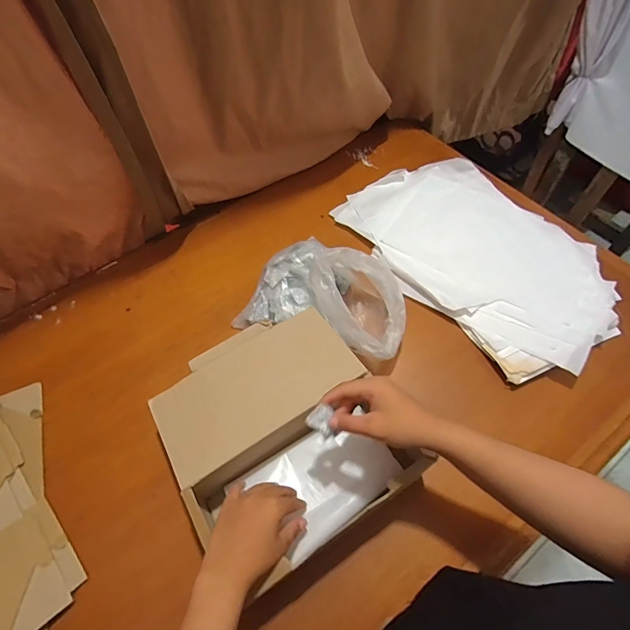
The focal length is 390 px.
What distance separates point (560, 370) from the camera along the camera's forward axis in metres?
0.581

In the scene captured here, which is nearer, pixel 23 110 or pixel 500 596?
pixel 500 596

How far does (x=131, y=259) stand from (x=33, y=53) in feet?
1.239

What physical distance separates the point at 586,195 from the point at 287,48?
1.372 m

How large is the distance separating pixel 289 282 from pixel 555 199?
1.416 metres

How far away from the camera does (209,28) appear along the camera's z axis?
56.6cm

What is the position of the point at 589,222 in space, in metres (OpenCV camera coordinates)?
(1.053, -0.356, 1.492)

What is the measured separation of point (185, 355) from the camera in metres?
0.650

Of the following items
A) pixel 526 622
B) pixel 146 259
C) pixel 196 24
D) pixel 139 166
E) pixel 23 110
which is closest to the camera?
pixel 526 622

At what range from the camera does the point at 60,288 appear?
750 millimetres

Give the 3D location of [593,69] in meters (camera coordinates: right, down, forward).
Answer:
(0.624, -0.549, 0.871)

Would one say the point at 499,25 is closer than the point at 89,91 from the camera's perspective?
No

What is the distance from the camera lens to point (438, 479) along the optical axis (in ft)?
1.741

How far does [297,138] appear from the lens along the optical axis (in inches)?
30.84

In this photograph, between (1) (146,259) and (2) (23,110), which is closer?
(2) (23,110)

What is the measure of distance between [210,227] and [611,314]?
2.416 feet

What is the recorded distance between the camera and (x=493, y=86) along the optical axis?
0.971 metres

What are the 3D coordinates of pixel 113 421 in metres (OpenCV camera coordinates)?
(-0.307, 0.163, 0.593)

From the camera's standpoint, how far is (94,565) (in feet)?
1.648

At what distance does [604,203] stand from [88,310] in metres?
1.905

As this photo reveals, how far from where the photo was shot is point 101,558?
50.6 cm

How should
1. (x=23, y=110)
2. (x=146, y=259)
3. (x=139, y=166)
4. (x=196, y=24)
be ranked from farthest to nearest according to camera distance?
(x=146, y=259)
(x=139, y=166)
(x=196, y=24)
(x=23, y=110)

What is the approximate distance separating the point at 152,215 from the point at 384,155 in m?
0.530
